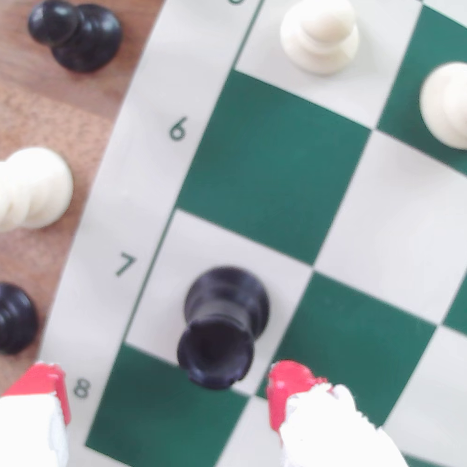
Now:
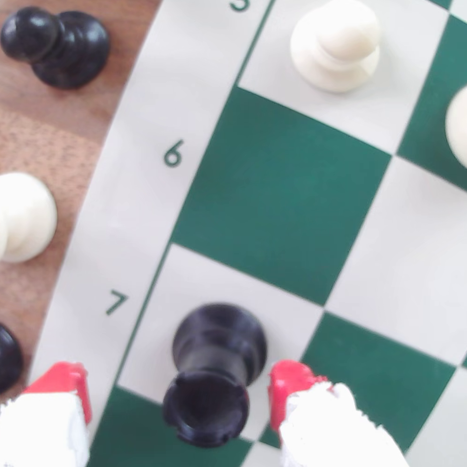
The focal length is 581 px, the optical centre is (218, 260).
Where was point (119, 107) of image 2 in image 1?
[130, 88]
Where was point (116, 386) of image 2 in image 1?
[124, 344]
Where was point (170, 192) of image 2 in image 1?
[175, 164]
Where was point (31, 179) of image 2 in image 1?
[50, 153]
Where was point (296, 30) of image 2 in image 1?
[286, 21]
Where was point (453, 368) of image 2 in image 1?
[434, 327]
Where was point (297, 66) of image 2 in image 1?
[286, 51]
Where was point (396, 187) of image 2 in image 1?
[376, 159]
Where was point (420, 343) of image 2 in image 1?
[402, 301]
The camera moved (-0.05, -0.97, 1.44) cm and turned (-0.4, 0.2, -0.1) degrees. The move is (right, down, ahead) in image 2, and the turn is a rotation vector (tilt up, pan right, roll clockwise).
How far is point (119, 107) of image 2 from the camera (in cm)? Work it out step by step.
In image 1: (130, 88)
Lens distortion: too large to triangulate
Depth ~ 11.9 cm
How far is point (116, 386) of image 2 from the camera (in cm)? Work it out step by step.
In image 1: (124, 344)
Lens distortion: too large to triangulate
Depth ~ 13.4 cm
